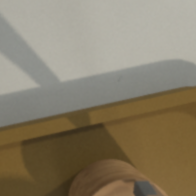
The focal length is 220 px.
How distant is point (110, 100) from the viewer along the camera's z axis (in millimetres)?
145

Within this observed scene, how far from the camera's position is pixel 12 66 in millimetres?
122

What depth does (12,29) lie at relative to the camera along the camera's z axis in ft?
0.392

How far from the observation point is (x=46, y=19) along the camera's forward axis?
0.126 meters

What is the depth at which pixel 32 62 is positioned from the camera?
4.95 inches

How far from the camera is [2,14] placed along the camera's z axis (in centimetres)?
11.7

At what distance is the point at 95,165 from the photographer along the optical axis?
137mm
